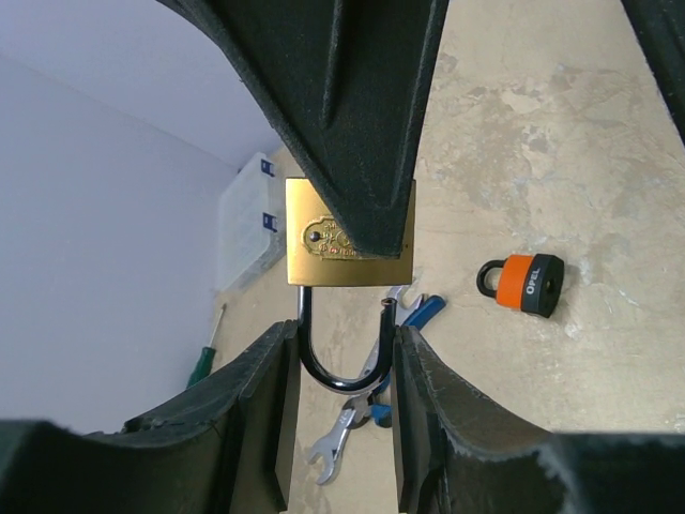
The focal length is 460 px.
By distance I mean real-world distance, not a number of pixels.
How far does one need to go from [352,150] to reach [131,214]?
0.750 m

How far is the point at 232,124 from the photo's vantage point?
2.756 feet

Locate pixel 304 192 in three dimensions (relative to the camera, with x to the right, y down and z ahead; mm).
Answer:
(-10, -17, 123)

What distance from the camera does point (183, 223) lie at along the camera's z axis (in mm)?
834

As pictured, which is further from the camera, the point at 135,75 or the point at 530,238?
the point at 135,75

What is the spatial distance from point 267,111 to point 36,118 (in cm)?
78.0

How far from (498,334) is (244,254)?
0.428 metres

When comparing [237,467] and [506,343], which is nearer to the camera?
[237,467]

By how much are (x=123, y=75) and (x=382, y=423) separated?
2.221 ft

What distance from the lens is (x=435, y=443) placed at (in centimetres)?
6.9

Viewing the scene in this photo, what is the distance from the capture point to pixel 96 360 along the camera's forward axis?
2.199ft

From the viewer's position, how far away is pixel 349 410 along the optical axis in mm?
454

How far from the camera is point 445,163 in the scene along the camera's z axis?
1.562 ft

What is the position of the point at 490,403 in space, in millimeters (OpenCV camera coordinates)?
(28, 28, 85)

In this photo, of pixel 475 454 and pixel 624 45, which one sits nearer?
pixel 475 454

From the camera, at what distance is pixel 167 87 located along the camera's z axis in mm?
770

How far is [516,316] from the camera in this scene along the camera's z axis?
357 millimetres

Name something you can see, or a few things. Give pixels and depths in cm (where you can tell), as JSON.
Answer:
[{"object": "brass padlock", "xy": [323, 241], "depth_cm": 12.6}, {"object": "black shackle", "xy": [339, 380]}]
